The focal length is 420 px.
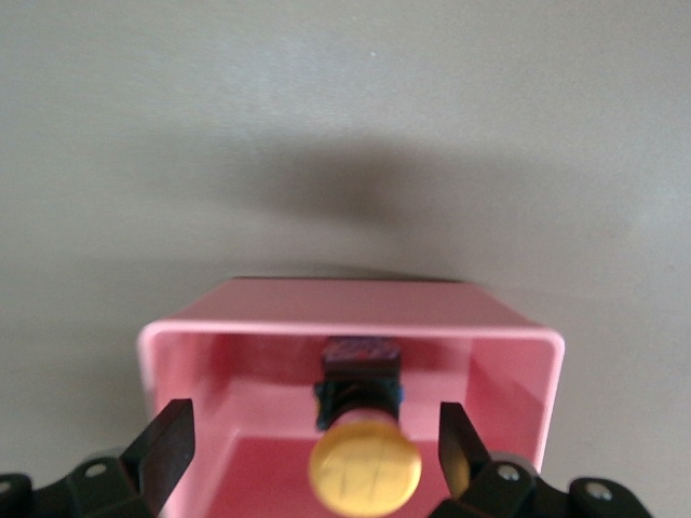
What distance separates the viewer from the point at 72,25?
0.18 metres

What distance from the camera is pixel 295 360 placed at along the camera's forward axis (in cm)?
22.4

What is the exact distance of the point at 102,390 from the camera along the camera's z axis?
0.23m

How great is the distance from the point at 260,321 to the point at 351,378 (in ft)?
0.17

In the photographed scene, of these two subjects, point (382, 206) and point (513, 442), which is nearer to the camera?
point (513, 442)

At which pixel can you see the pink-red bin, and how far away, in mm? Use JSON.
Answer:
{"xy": [356, 324], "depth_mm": 148}

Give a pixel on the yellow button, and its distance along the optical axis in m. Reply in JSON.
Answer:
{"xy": [364, 466], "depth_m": 0.143}

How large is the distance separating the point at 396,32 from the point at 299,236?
10.3cm

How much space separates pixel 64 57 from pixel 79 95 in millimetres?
16

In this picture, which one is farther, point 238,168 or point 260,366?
point 260,366

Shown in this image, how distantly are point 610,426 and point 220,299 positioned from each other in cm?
23.0

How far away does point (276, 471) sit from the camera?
21.6 cm

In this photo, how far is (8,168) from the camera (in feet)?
0.65

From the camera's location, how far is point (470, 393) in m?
0.23

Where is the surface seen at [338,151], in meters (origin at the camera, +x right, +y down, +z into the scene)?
(-0.005, -0.052, 0.197)

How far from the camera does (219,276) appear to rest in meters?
0.21

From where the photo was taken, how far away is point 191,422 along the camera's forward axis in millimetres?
149

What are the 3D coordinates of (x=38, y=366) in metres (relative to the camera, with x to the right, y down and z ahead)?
(-0.169, 0.058, 0.225)
